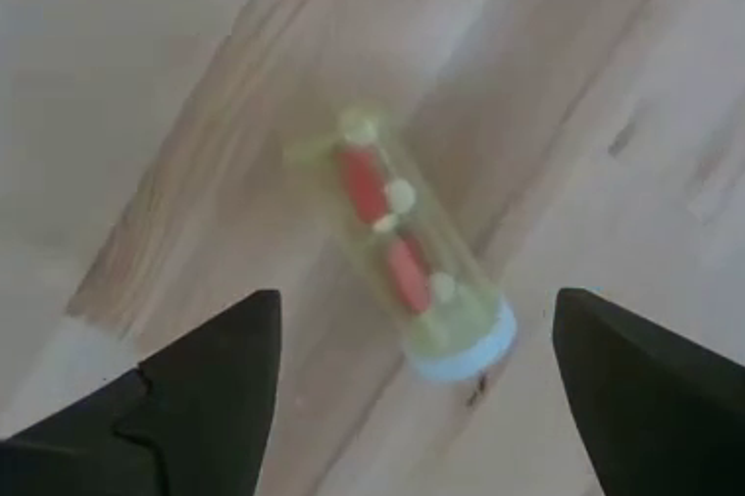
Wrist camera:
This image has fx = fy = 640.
the small translucent pill bottle at 406,249, width
Answer in cm.

2.4 cm.

How far does the camera sit from the small translucent pill bottle at 406,249? Answer in cm.

15.6 cm.

